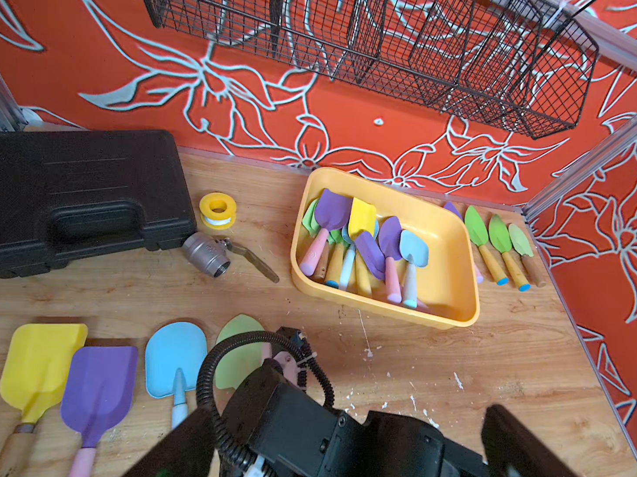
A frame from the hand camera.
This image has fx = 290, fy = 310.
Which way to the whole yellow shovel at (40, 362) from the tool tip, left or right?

left

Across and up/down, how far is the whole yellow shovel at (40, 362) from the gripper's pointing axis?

left 35.5 cm / down 17.2 cm

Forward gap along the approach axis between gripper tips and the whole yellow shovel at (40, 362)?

18.8 cm

